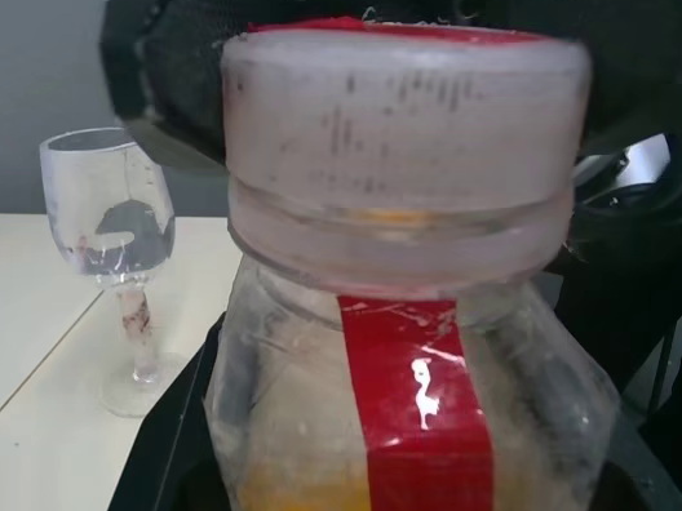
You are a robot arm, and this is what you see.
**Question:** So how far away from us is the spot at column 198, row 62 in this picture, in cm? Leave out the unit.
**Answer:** 5.9

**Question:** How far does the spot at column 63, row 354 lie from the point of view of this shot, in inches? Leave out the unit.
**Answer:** 14.6

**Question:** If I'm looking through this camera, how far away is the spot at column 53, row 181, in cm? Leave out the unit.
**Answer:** 25.9

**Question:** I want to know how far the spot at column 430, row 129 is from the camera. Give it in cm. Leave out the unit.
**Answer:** 5.6

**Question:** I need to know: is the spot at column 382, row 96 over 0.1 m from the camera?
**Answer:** no

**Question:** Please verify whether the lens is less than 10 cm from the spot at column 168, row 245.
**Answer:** no

